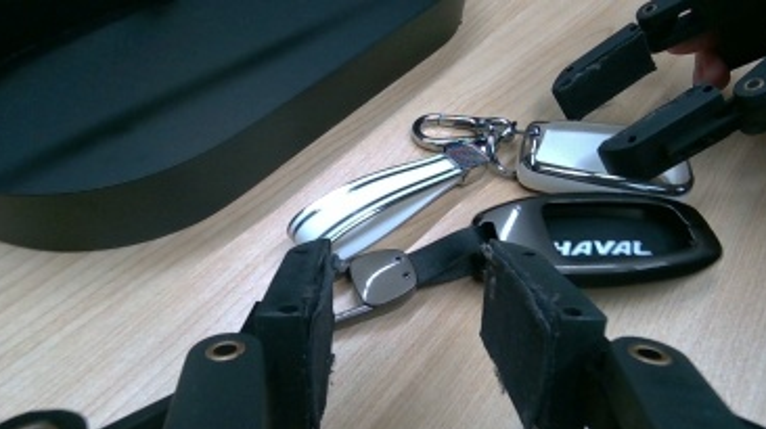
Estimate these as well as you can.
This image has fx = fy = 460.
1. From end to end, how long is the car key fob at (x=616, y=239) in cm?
7.8 centimeters
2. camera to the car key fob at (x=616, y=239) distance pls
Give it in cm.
16.2 centimeters
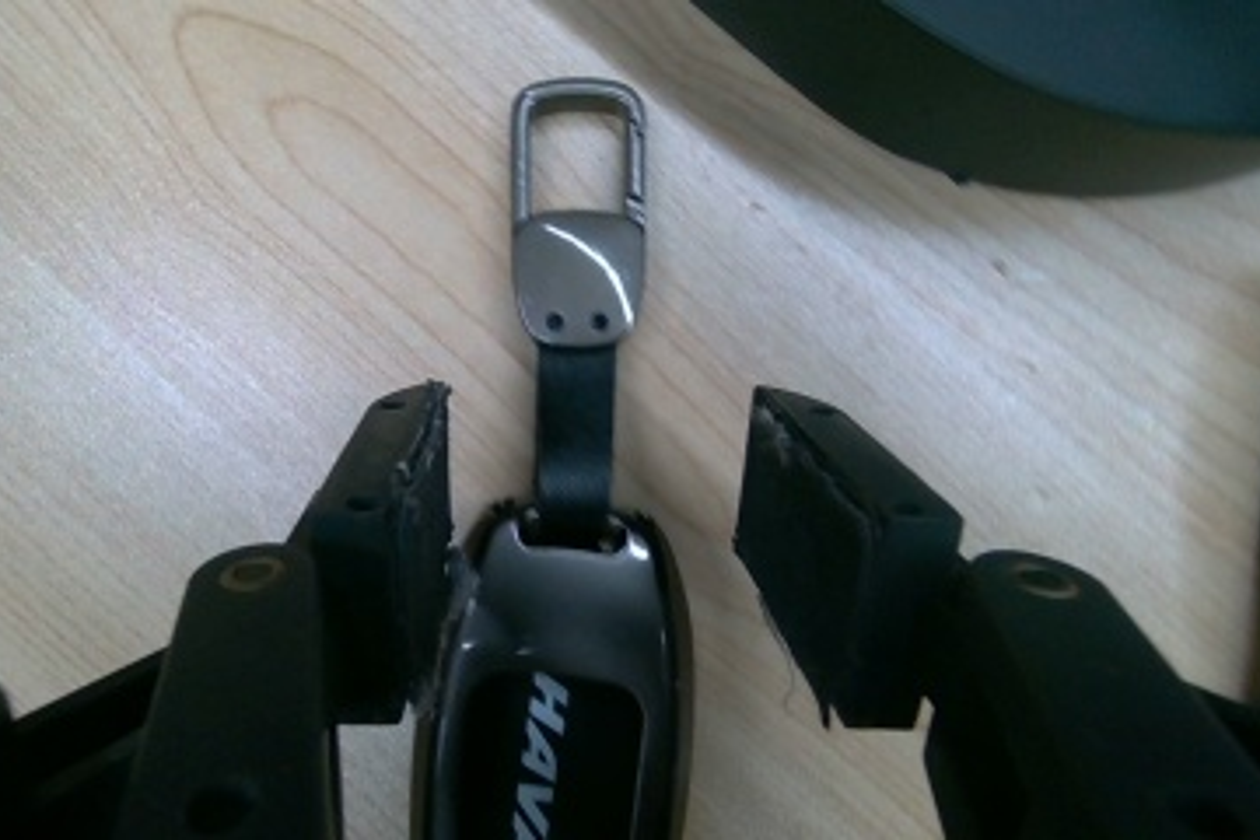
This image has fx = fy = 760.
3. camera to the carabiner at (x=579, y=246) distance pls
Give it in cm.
11.1 centimeters
